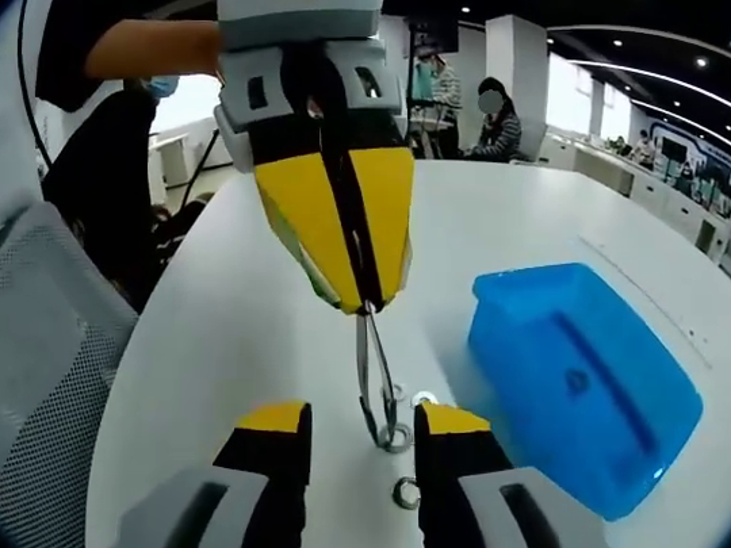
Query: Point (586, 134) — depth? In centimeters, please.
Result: 389.3 centimeters
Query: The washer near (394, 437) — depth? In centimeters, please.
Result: 13.9 centimeters
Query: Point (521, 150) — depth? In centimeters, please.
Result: 186.2 centimeters
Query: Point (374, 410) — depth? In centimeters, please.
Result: 15.4 centimeters
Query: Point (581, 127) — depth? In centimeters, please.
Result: 383.3 centimeters
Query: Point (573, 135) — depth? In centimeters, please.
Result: 379.1 centimeters
